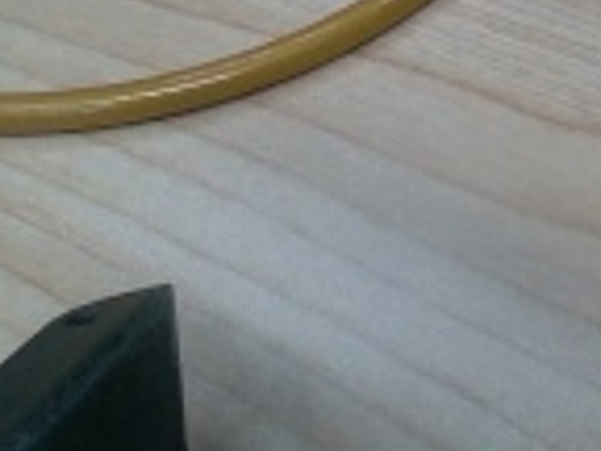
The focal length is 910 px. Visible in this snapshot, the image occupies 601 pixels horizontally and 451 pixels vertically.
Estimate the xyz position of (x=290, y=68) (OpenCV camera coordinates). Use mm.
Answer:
(-1, -22, 132)

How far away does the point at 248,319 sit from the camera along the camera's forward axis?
114 mm

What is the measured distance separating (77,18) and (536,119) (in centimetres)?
7.0

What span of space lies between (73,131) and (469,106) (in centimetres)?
5.5

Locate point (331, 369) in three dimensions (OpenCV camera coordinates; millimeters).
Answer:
(4, 17, 109)

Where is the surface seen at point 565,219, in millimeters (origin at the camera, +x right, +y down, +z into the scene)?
(35, -1, 115)

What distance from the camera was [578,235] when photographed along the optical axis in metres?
0.114

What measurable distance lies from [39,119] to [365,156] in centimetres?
4.4

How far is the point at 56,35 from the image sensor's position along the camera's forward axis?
5.64 inches

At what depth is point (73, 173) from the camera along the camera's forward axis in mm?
130

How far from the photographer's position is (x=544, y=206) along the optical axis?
11.7 centimetres

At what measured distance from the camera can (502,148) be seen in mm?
123

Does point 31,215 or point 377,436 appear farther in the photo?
point 31,215

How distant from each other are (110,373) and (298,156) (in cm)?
5.8

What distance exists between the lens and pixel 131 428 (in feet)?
0.261

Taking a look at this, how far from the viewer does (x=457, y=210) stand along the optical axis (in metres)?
0.118

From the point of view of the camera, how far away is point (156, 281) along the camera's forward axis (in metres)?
0.119

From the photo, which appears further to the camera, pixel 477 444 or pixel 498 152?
pixel 498 152
